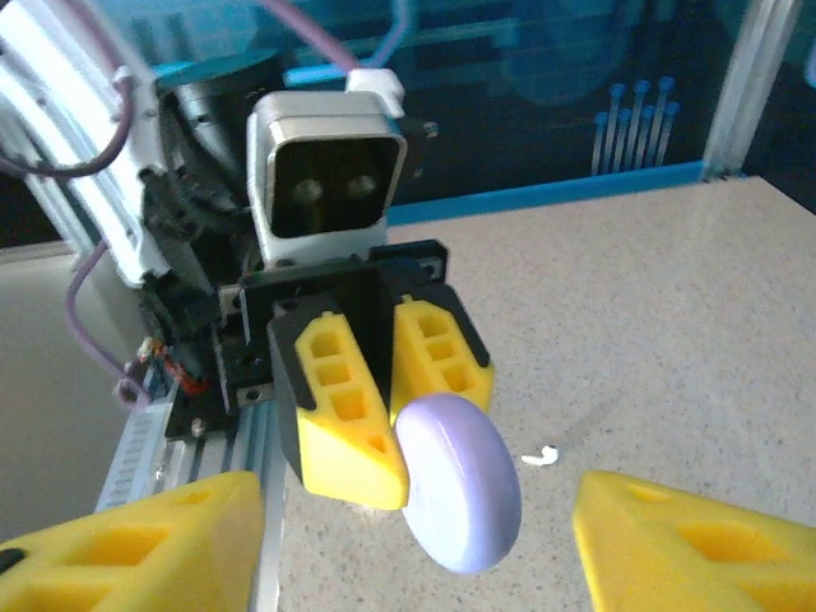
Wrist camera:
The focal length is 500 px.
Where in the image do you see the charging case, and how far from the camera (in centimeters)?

<459, 485>, 12.1 centimetres

